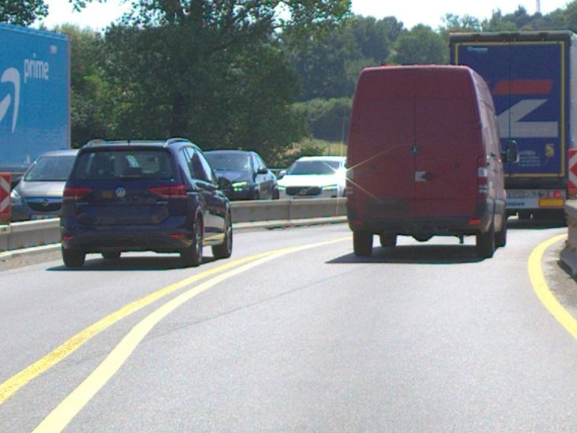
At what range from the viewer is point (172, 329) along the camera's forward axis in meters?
23.1

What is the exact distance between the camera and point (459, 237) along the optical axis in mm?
36014

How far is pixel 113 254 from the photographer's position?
34.2m

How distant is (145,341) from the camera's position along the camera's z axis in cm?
2174

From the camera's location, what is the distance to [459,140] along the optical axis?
3604 centimetres

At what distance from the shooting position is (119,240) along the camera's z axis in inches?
1321

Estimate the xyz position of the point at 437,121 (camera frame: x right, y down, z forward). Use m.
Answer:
(1.99, -1.26, 36.11)

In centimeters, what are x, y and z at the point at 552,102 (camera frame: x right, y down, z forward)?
(555, -238, 5687)

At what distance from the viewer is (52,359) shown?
20123mm

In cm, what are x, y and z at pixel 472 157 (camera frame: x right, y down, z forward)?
(245, -79, 3602)

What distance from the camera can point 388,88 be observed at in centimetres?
3624

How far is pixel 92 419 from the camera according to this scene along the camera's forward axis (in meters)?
15.9
